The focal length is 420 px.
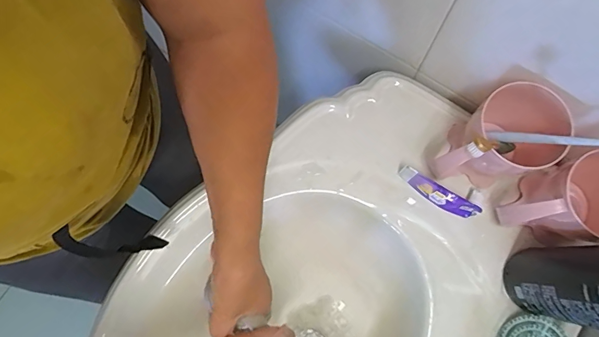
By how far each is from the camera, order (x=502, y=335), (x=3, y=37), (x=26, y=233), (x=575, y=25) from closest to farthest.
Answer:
(x=3, y=37) < (x=26, y=233) < (x=575, y=25) < (x=502, y=335)

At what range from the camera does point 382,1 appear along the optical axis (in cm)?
48.3

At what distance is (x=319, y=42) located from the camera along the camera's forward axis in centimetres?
64.5

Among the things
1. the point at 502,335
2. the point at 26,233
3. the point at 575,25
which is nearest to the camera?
the point at 26,233

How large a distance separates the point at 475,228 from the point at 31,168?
464mm

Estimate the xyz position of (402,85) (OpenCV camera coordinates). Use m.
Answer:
(0.135, -0.109, 0.546)

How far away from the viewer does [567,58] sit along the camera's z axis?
0.40 m

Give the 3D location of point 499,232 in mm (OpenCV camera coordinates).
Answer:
(241, 78, 502)

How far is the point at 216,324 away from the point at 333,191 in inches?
8.35

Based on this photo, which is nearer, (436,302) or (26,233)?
(26,233)

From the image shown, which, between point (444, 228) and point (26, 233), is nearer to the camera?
point (26, 233)

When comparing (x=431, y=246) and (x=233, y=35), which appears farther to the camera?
(x=431, y=246)

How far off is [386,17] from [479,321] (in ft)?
1.24

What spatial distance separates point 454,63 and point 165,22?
0.36 meters

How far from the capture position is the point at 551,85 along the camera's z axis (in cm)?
42.9

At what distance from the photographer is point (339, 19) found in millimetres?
578

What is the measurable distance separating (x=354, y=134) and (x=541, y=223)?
244mm

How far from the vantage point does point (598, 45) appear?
368 mm

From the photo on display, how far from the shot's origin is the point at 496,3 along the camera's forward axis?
0.40 meters

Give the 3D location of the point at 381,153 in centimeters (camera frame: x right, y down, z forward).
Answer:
(10.6, -2.0, 53.6)

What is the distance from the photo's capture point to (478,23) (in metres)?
0.43

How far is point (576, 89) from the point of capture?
1.376 feet

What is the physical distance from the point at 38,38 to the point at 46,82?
0.02m
